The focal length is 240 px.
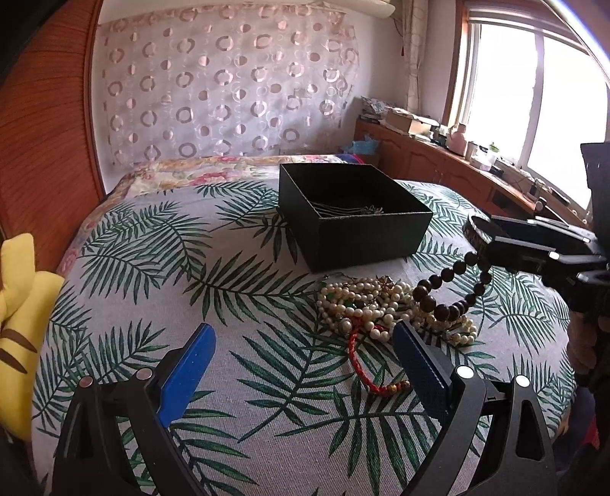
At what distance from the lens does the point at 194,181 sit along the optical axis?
1.00m

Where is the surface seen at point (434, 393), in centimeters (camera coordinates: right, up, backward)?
(4.6, -4.8, -6.4)

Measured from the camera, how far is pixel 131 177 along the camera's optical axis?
932 mm

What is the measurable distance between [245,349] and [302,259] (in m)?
0.10

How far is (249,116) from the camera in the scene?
1.68 metres

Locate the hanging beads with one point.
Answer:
[439, 294]

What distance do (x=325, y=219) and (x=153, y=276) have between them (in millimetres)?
161

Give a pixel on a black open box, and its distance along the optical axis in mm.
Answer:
(355, 218), 178 mm

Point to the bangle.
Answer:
(475,233)

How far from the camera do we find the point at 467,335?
16.1cm

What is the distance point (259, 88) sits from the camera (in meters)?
1.54

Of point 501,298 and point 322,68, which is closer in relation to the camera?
point 501,298

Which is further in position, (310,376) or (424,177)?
(424,177)

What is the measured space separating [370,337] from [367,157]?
1893 millimetres

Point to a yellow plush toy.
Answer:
(19, 305)

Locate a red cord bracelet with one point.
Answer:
[361,372]

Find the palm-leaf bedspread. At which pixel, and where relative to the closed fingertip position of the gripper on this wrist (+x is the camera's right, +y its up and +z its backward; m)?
(191, 267), offset (-0.104, 0.027, -0.067)

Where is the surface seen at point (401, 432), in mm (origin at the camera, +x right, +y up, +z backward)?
(60, -108, -108)

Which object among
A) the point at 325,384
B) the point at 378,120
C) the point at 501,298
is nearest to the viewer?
the point at 325,384

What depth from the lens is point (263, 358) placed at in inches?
5.64

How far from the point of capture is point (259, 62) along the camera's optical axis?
137.8 centimetres

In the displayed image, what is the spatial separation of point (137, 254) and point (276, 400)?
199mm

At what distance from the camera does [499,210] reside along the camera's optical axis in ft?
3.07
